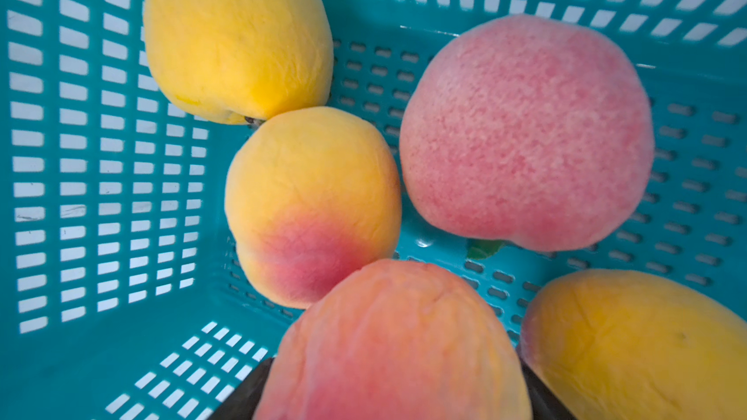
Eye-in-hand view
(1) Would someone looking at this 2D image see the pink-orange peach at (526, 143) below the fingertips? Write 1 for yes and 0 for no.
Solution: 0
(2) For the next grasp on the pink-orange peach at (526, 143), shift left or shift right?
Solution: right
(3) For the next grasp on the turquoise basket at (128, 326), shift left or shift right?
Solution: left
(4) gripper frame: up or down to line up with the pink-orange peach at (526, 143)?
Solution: up
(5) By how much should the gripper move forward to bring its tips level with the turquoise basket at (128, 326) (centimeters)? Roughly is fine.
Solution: approximately 6 cm
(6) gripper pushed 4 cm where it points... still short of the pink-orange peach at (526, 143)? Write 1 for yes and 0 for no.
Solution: 0
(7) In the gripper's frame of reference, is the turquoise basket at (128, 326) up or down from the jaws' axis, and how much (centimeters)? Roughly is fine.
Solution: 5 cm down
